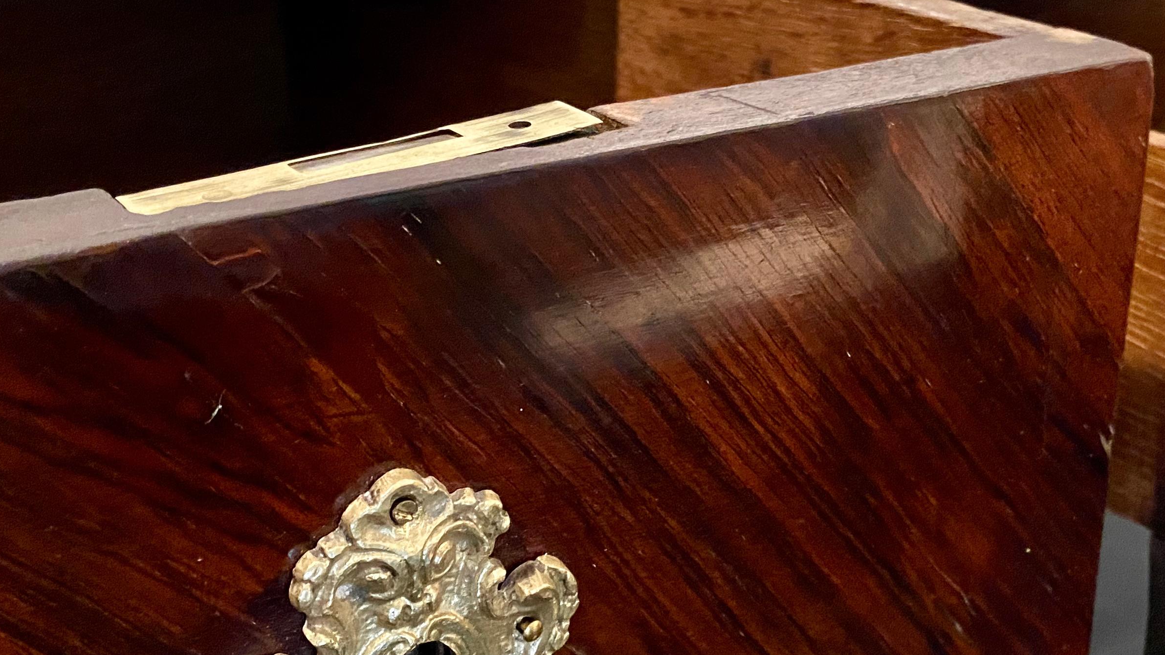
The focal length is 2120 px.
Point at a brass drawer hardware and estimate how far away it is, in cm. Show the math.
Position in the image: (375, 156)
Edge pixels: (122, 204), (596, 117)
Apparent size = √((596 − 122)² + (204 − 117)²) = 482 px
Actual size ≈ 8.2 cm
Distance = focal length × actual size / apparent size = 2120 × 8.2 / 482 = 36.1 cm
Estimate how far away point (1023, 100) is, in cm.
39.5
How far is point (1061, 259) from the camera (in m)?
0.41
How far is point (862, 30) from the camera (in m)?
0.47
